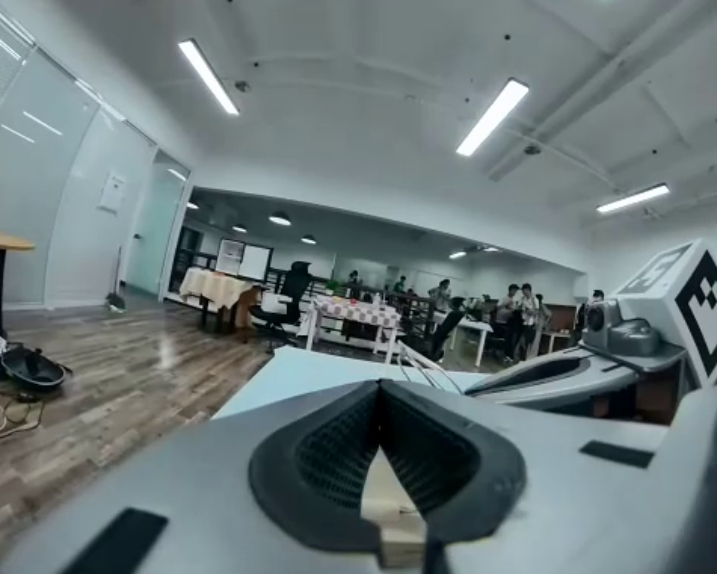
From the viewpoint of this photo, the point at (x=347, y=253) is 474 cm away.
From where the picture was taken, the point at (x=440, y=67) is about 186 cm away.
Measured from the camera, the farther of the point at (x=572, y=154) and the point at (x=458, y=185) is the point at (x=458, y=185).
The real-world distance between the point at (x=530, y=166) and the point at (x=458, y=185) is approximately 130 cm.
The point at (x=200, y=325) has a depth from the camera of 273 cm.
